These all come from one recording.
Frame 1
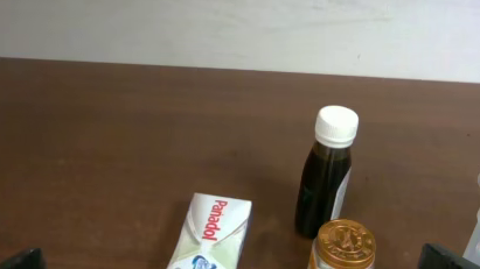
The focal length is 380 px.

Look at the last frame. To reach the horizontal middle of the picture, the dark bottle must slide left.
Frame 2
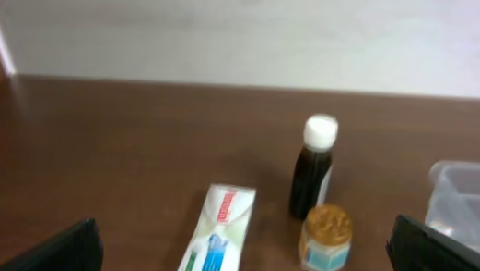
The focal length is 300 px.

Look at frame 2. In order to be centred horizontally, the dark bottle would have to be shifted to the left.
